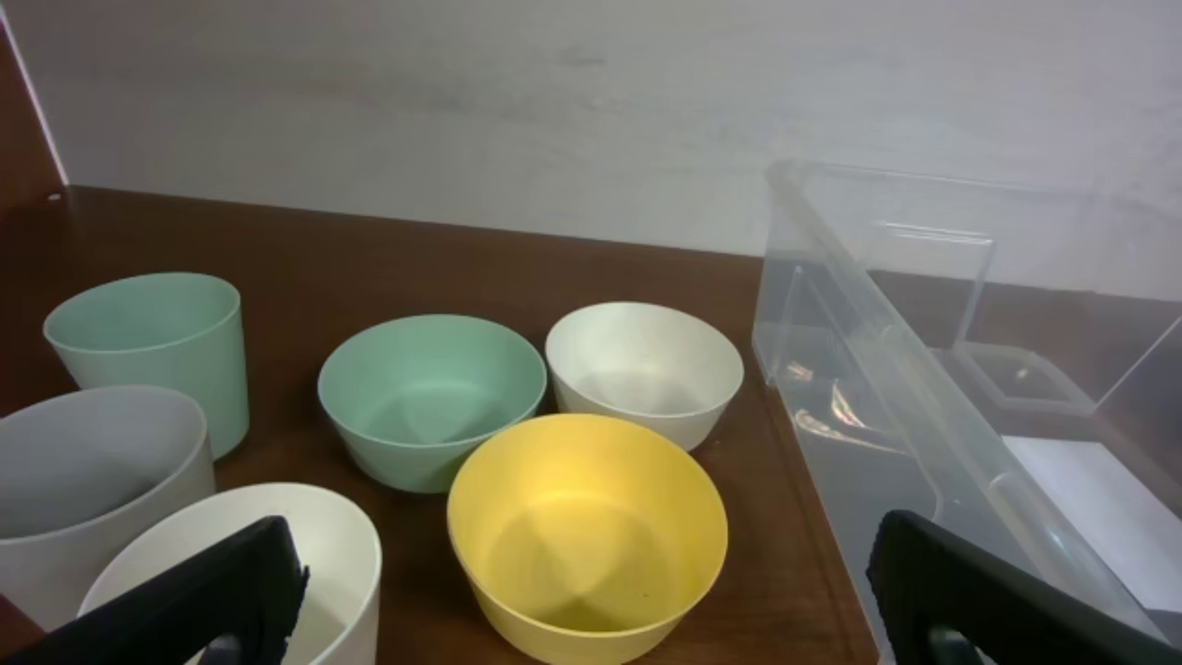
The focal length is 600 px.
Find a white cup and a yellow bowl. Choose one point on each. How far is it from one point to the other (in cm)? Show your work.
White cup: at (104, 449), depth ≈ 23.9 cm
Yellow bowl: at (584, 505), depth ≈ 30.7 cm
Difference in the image plane ≈ 19.6 cm
Depth difference = 30.7 - 23.9 = 6.8 cm
Total distance = √(difference in the image plane² + depth difference²) = √(19.6² + 6.8²) = 20.7 cm
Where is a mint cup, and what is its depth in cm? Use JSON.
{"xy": [144, 331], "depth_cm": 31.2}
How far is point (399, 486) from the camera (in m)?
0.306
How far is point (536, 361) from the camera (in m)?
0.345
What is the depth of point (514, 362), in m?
0.362
